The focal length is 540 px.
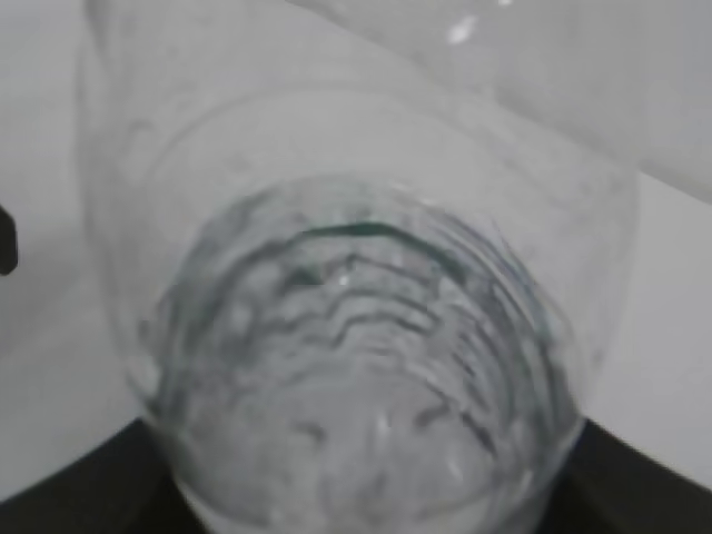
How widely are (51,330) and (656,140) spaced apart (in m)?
0.455

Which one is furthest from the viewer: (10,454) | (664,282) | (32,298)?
(664,282)

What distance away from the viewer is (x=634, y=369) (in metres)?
0.306

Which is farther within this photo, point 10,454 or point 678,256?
point 678,256

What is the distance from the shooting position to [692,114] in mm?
426

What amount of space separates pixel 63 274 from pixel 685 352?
354 mm

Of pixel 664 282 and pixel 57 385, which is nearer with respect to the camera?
pixel 57 385

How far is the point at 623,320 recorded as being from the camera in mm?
331

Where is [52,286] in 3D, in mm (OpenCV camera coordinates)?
(-163, 21, 293)

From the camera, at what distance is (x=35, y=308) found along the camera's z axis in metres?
0.281

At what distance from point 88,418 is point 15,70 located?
325 mm

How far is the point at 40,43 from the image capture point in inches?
18.48

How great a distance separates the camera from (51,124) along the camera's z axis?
1.286ft

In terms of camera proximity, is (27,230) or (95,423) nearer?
(95,423)

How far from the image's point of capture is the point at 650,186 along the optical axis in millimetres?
440

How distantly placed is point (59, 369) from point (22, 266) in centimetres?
7.5

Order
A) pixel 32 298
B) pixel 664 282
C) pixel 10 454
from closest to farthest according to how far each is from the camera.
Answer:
pixel 10 454 < pixel 32 298 < pixel 664 282

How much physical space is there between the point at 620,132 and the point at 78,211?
0.412 metres

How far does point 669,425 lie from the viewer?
11.12 inches

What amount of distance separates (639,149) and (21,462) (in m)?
0.473

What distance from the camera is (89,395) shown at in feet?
0.827

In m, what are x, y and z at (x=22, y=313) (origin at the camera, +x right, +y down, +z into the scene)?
(-0.170, 0.033, 0.279)

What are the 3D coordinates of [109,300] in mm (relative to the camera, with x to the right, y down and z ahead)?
(-132, 28, 290)
